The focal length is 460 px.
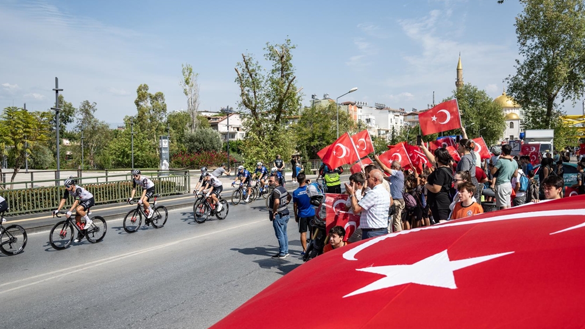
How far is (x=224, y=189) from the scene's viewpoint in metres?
27.8

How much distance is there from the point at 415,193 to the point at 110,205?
14296mm

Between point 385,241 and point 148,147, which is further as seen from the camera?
point 148,147

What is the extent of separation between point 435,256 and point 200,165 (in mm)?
50751

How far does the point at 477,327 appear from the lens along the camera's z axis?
1.51 meters

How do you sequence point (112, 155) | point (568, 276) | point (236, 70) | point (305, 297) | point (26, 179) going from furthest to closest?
point (112, 155)
point (26, 179)
point (236, 70)
point (305, 297)
point (568, 276)

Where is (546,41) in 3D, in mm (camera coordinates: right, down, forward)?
(23238, -11280, 43379)

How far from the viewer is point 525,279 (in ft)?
5.37

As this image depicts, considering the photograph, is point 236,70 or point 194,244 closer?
point 194,244

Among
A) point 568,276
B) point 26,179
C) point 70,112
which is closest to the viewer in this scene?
point 568,276

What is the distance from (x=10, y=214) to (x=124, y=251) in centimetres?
848

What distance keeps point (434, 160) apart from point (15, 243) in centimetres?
962

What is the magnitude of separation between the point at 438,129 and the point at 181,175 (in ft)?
54.8

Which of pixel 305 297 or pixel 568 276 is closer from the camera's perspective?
pixel 568 276

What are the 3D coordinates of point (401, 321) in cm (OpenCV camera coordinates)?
(38, 55, 163)

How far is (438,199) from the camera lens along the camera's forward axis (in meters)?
7.97

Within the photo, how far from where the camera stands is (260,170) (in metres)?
21.0

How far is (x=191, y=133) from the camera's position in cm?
6390

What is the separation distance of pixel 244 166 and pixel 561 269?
20.1m

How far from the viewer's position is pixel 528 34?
145 feet

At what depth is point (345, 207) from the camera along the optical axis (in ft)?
23.3

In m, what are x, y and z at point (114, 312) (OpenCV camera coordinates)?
(-2.52, 2.09, 6.46)

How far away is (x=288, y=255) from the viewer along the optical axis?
974 cm
